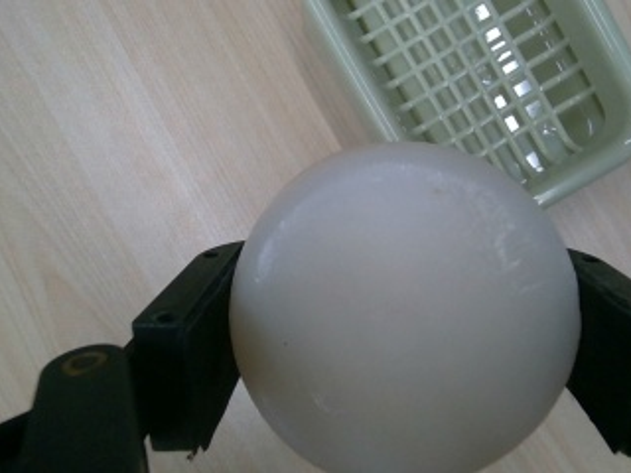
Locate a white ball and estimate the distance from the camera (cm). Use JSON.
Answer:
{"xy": [403, 304], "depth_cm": 6.8}

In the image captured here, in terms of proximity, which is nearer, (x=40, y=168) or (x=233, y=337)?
(x=233, y=337)

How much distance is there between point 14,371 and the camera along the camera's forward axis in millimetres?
195

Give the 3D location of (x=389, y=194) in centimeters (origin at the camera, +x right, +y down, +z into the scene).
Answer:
(1.2, -0.7, 6.9)

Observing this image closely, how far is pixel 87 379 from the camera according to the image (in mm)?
63

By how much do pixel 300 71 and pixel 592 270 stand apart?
0.445 ft

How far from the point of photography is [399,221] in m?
0.068

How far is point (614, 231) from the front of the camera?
0.164 metres

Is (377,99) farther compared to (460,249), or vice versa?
(377,99)

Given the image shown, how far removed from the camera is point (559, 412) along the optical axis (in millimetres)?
170

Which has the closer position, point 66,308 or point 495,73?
point 495,73

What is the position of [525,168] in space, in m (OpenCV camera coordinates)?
(0.079, -0.026, 0.155)

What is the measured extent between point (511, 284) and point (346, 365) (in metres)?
0.031

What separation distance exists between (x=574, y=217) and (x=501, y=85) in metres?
0.062

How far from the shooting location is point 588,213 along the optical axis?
0.165 metres

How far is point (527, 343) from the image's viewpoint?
6.9 cm

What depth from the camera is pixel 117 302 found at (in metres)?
0.189

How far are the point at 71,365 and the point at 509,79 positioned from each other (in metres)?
0.155
